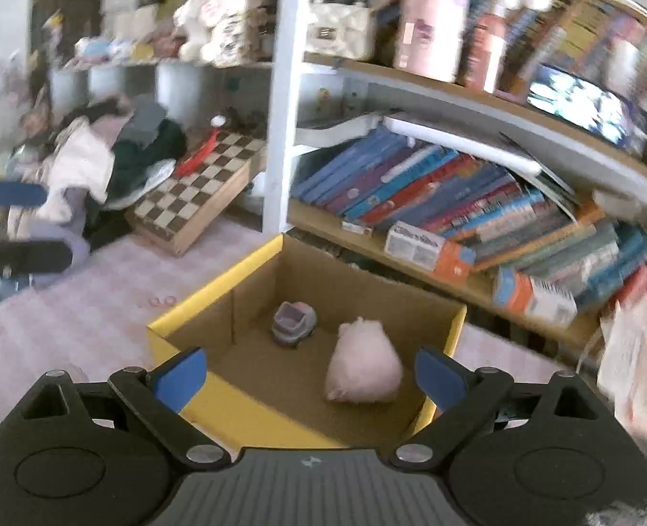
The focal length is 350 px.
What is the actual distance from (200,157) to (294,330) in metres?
0.404

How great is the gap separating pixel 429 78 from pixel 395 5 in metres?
0.150

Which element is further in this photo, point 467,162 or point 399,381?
point 467,162

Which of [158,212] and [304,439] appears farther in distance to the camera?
[158,212]

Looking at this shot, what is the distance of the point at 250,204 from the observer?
72.7cm

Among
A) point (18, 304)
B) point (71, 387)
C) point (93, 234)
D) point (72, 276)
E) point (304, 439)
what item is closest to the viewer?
point (71, 387)

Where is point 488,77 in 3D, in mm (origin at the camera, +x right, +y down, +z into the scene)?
(220, -243, 388)

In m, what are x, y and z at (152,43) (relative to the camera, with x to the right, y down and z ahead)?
(-0.423, -0.554, 0.693)

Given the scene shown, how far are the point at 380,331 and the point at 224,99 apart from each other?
82.7cm

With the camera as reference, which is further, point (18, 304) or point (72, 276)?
point (72, 276)

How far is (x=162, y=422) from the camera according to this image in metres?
0.063

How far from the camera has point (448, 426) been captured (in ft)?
0.213

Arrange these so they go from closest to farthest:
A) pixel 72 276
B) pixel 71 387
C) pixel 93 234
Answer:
1. pixel 71 387
2. pixel 72 276
3. pixel 93 234

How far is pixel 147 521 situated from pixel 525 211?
0.582m

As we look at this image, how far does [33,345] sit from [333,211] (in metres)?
0.555

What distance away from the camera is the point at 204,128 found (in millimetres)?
830

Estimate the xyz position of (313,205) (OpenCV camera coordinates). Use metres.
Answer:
(-0.020, -0.112, 0.685)

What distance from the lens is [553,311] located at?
47.5 cm

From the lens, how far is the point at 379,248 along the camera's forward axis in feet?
1.941

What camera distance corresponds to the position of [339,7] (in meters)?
0.427

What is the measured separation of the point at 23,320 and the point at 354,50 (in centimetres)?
62.6

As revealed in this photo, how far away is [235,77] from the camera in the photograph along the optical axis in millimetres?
877

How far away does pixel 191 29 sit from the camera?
18.62 inches
